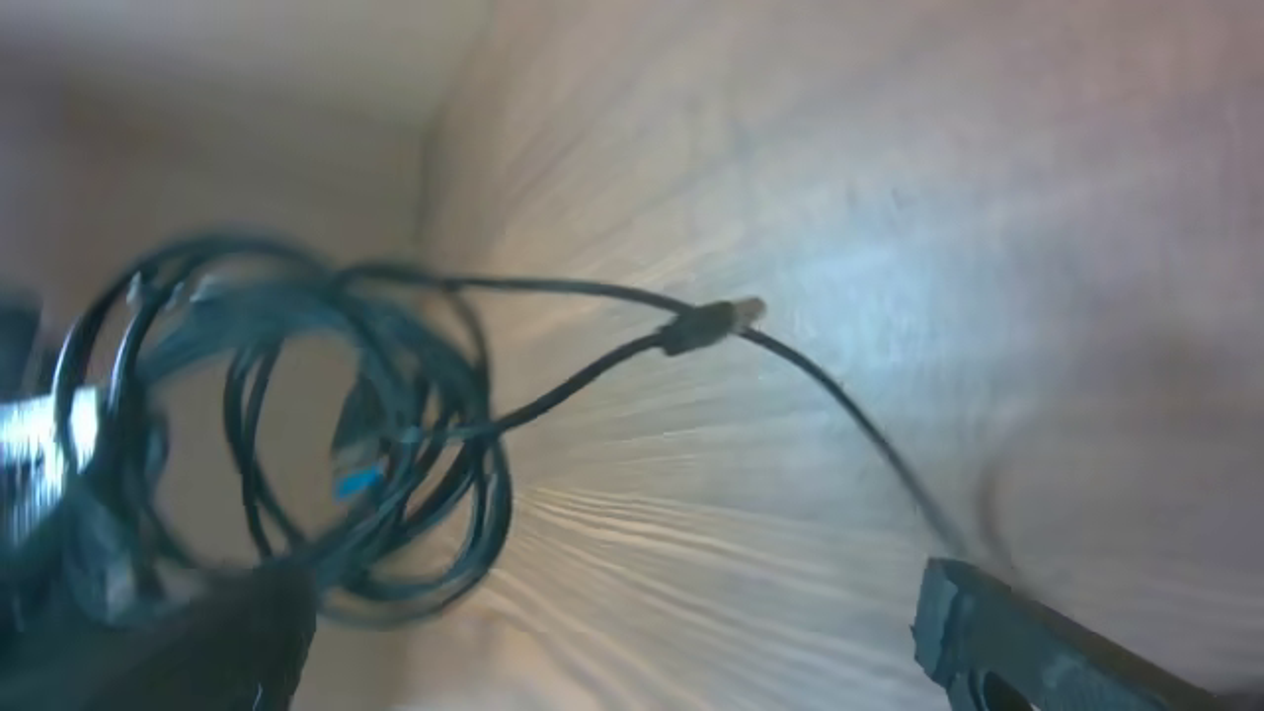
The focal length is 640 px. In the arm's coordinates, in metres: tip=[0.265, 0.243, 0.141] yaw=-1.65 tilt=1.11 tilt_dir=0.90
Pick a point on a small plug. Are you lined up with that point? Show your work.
Small plug: at (723, 316)
Spot straight below the gripper: (1108, 510)
Error right in the image ≈ -0.161 m
Error up in the image ≈ 0.074 m
Image right, in the arm's axes = (cos(yaw), sin(yaw)) = (cos(-1.65), sin(-1.65)) = (-0.079, -0.997)
Image up, in the arm's axes = (-sin(yaw), cos(yaw)) = (0.997, -0.079)
Move = error right × image right + error up × image up = -0.161 × (-0.079, -0.997) + 0.074 × (0.997, -0.079) = (0.086, 0.155) m
New position = tip + move = (0.265, 0.243) + (0.086, 0.155) = (0.351, 0.398) m
Distance to move = √(0.086² + 0.155²) = 0.177 m
Lined up (within 0.02 m)? 0.177 ≥ 0.02, so no
